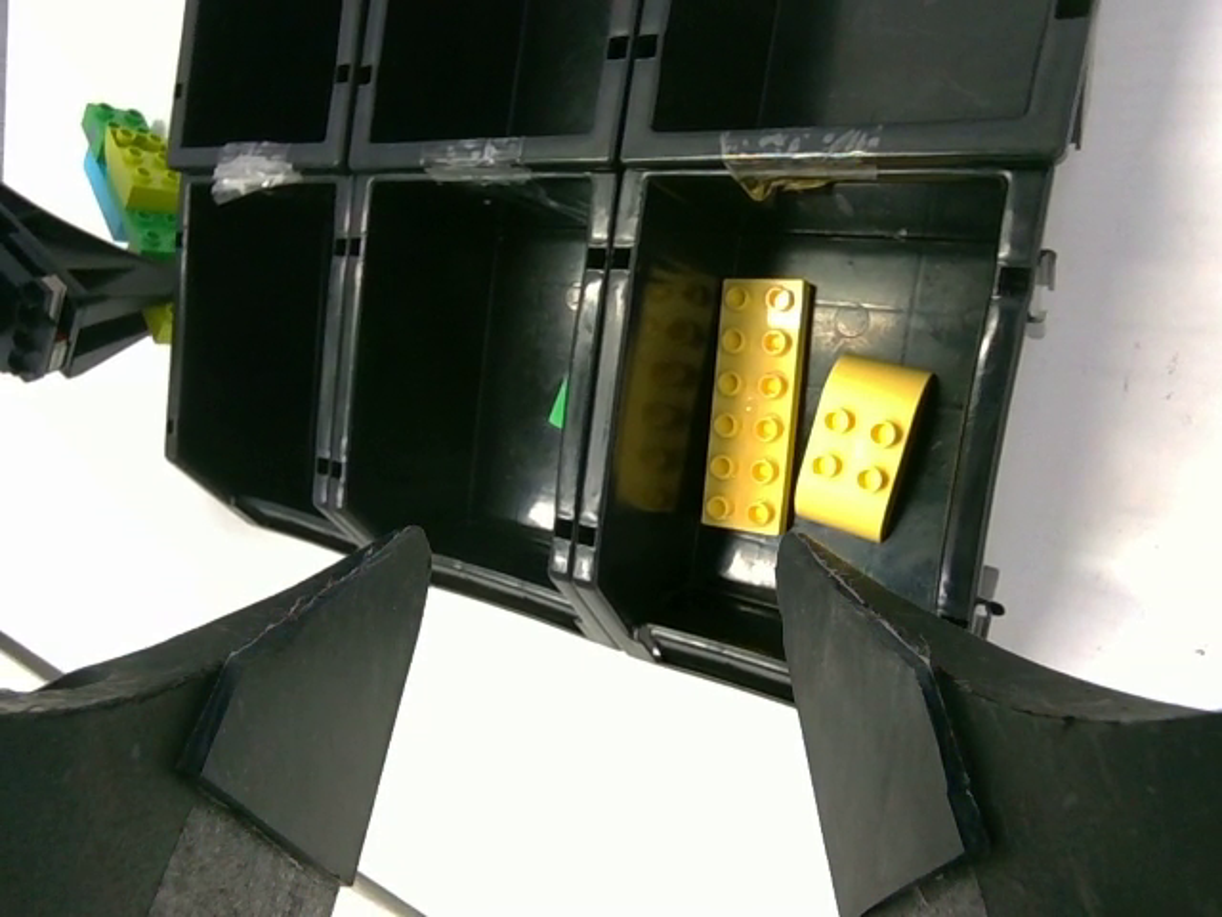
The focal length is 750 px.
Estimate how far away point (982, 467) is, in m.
0.19
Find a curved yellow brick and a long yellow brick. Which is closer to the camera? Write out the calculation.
Curved yellow brick: pixel (863, 446), depth: about 25.3 cm
Long yellow brick: pixel (758, 402), depth: about 28.4 cm
Depths: 25.3 < 28.4
Answer: curved yellow brick
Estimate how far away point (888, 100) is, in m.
0.26
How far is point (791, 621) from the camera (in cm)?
13.6
